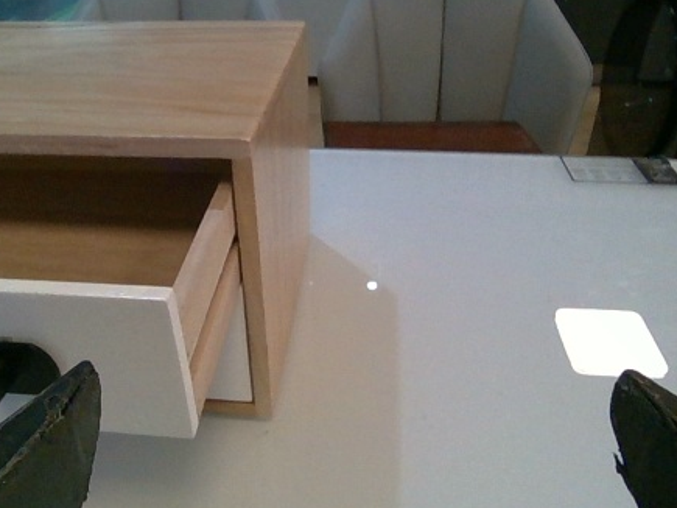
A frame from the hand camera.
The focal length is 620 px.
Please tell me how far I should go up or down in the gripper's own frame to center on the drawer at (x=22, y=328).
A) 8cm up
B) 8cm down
B)
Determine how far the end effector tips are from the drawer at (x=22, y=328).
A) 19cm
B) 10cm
A)
